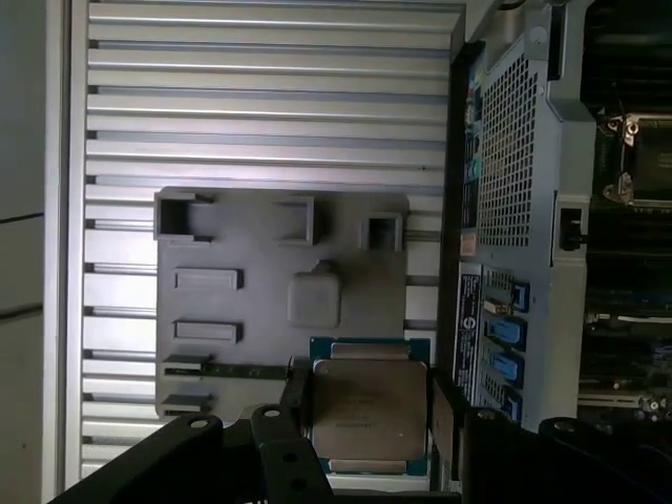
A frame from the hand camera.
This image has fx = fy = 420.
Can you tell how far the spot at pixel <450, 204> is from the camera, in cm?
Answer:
34.6 cm
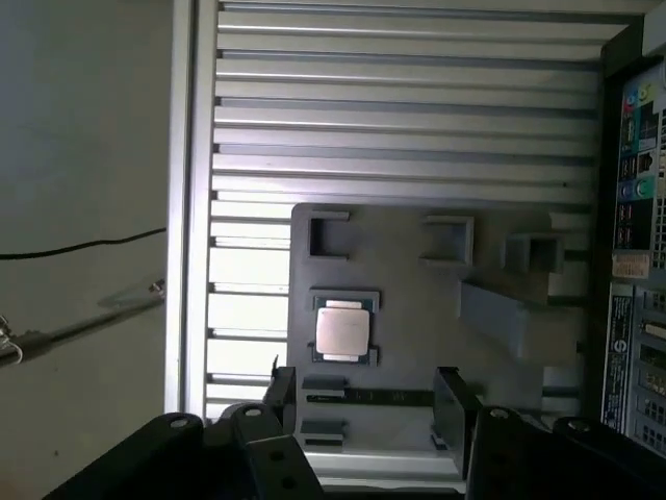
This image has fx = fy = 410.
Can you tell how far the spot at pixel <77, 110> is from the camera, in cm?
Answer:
118.7 cm
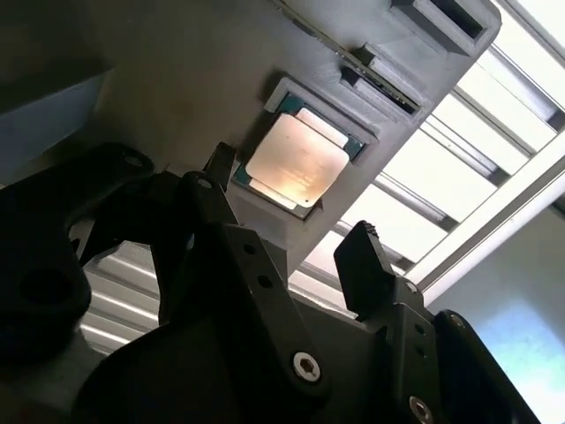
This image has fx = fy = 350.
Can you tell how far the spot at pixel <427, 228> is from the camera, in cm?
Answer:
22.4 cm
